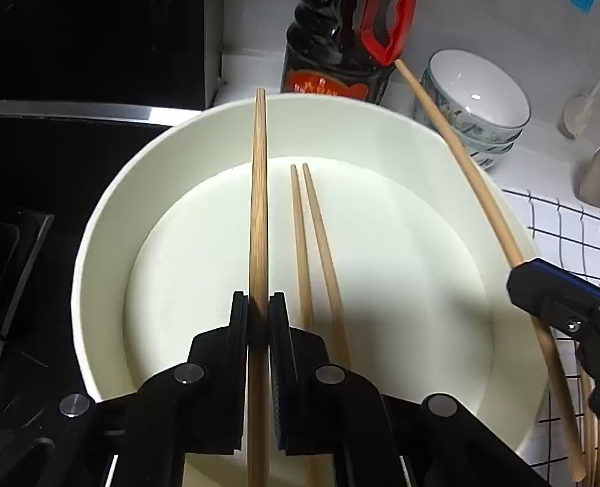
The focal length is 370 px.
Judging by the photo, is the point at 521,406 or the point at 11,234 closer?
the point at 521,406

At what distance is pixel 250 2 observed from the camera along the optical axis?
315mm

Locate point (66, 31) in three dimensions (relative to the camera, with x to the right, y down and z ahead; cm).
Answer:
(-21.6, -19.8, 24.9)

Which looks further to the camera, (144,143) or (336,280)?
(144,143)

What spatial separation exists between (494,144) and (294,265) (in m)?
0.224

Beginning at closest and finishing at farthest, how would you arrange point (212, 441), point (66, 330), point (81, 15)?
point (212, 441) → point (66, 330) → point (81, 15)

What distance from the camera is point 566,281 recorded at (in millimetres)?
116

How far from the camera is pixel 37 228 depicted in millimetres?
249

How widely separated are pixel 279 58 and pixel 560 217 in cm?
37.0

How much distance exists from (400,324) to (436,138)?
0.143 m

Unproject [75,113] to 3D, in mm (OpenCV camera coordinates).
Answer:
(-242, -139, 325)

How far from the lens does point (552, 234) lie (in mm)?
339

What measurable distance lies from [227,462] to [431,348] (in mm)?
152

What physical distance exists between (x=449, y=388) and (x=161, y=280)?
208mm

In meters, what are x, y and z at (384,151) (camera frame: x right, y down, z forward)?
(0.071, -0.075, 0.293)

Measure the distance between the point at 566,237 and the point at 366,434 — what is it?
40.7 centimetres

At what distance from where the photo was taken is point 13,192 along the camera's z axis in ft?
0.868

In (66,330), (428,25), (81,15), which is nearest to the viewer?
(66,330)

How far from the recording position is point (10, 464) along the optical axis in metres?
0.043

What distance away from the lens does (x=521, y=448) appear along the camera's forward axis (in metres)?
0.150

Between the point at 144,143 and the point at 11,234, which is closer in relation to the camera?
the point at 11,234

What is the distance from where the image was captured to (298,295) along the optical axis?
24.0cm

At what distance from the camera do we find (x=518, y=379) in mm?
200
